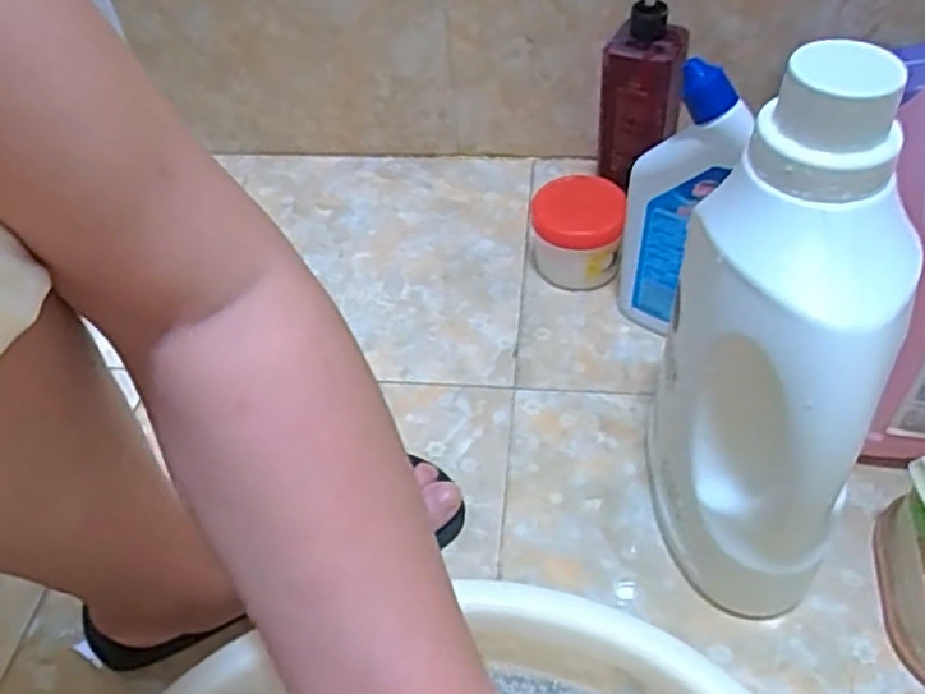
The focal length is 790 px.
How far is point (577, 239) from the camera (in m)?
0.651
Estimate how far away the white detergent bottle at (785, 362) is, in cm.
42.9
